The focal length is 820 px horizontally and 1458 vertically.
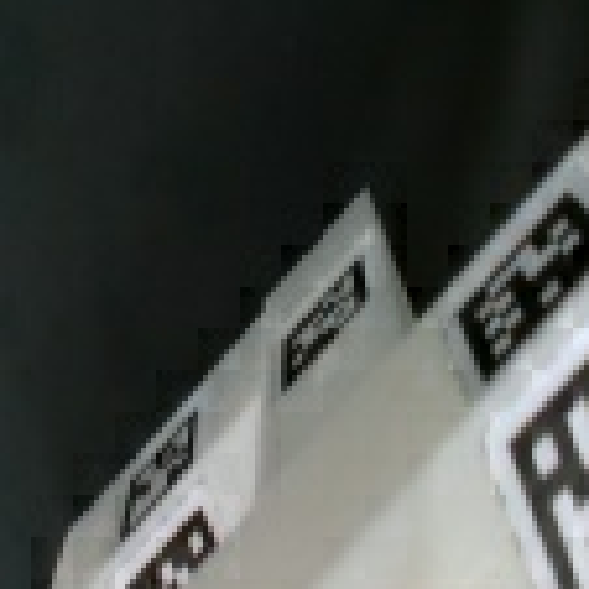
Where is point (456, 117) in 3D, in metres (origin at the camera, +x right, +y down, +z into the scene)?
(0.039, -0.024, 0.197)

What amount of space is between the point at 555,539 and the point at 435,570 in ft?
0.05

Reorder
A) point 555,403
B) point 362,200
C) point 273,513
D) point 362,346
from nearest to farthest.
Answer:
point 555,403 → point 273,513 → point 362,346 → point 362,200

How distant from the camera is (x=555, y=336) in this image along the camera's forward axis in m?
0.10

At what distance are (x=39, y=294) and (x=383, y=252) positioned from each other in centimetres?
8.7

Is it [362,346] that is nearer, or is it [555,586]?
[555,586]

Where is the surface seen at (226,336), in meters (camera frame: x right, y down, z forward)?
(-0.017, 0.006, 0.203)

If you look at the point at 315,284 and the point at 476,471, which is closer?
the point at 476,471

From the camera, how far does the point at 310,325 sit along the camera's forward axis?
168 millimetres

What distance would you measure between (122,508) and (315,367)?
0.06m

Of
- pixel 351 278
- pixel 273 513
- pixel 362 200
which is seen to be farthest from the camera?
pixel 362 200

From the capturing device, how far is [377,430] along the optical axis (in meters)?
0.12

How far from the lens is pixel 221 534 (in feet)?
0.57

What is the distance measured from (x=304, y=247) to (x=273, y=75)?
0.02m

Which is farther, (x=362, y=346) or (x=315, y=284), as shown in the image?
(x=315, y=284)

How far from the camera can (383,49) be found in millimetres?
194

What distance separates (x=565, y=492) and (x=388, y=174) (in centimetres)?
10.2

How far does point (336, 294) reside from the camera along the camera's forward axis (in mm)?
168

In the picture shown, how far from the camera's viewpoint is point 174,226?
7.84 inches

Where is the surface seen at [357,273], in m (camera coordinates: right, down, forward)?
(0.013, -0.002, 0.165)

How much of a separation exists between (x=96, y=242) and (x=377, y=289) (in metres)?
0.08

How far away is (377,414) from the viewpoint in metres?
0.12

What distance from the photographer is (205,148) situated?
19.7cm
